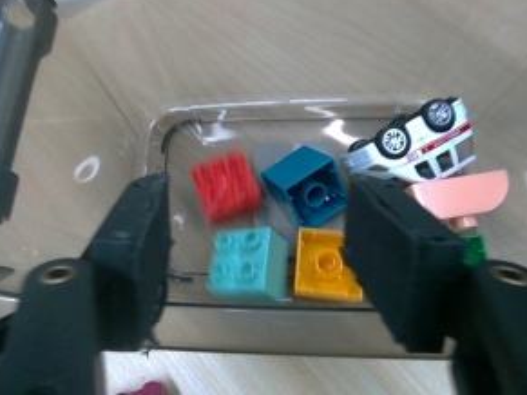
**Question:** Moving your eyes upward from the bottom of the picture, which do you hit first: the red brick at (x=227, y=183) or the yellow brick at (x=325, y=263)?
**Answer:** the yellow brick

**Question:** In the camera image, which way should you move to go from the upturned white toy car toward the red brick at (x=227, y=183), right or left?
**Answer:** left

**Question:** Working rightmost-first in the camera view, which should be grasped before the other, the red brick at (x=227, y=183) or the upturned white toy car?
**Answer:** the upturned white toy car

